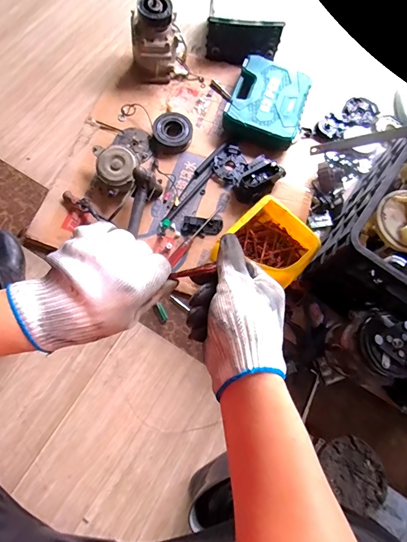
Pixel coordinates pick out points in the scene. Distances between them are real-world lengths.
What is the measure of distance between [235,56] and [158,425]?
1.018 metres

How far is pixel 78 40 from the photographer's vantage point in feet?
3.439

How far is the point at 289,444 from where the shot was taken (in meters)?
0.250

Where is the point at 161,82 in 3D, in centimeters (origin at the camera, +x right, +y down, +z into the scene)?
(-12.5, -55.7, 99.1)

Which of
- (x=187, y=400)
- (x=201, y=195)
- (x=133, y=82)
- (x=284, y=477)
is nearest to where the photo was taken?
(x=284, y=477)

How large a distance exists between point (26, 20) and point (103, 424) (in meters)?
1.220

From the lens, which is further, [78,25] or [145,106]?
[78,25]

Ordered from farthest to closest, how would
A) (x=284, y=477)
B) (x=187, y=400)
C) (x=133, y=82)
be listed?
(x=133, y=82)
(x=187, y=400)
(x=284, y=477)

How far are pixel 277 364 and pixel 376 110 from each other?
3.427 feet

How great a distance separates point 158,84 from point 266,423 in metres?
1.005

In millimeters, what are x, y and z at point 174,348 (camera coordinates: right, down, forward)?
(-65, 174, 781)

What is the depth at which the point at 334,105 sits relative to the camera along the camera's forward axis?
39.44 inches

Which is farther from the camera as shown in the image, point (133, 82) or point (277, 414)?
point (133, 82)

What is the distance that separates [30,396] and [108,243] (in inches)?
22.73

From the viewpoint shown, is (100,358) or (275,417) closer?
(275,417)

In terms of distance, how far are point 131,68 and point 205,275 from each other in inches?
36.62

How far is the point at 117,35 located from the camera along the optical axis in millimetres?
1062

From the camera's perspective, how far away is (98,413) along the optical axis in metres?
0.732

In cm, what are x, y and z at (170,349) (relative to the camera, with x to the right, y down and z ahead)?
(-7.4, 17.5, 77.8)

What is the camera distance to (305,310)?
32.90 inches

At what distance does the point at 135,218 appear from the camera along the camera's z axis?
2.630 feet

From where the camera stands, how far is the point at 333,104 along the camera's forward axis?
1.001m

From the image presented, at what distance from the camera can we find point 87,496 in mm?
694
